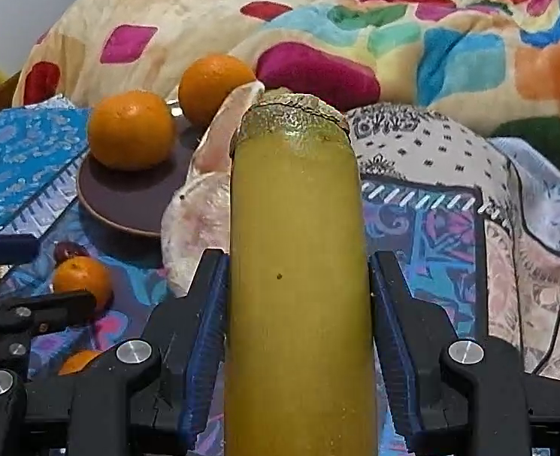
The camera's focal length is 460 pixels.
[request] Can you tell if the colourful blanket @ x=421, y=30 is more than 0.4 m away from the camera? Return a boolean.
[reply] True
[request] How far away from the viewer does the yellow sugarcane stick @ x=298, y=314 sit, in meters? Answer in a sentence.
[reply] The range from the camera to the yellow sugarcane stick @ x=298, y=314 is 0.101 m.
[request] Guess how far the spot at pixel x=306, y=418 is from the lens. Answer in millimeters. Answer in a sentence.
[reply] The distance from the camera to the spot at pixel x=306, y=418 is 93 mm.
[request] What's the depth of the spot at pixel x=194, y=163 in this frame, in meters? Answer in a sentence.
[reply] The spot at pixel x=194, y=163 appears at a camera distance of 0.298 m.
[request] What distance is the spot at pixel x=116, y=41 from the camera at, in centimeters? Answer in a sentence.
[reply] From where the picture was taken, the spot at pixel x=116, y=41 is about 67.8 cm away.
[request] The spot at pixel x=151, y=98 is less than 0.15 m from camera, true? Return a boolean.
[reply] False
